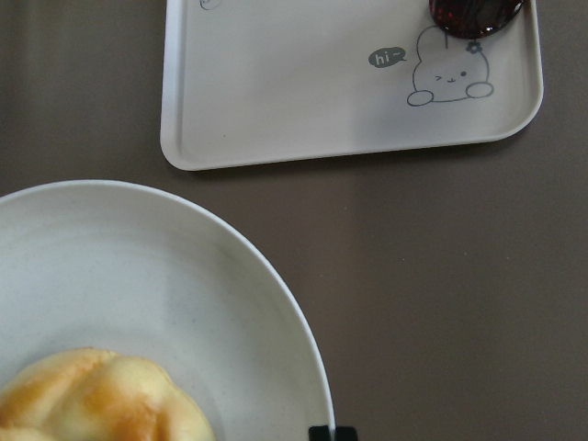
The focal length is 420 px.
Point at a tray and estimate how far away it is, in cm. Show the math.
Location: (272, 80)
Endpoints: (163, 84), (542, 84)
Size in the image = 542 - 163 = 379 px
True size ~ 30.7 cm
Depth = focal length * true size / size in the image = 420 * 30.7 / 379 = 34.0 cm
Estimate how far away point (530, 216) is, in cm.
28.5
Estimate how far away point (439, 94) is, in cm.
31.3
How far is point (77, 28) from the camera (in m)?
0.45
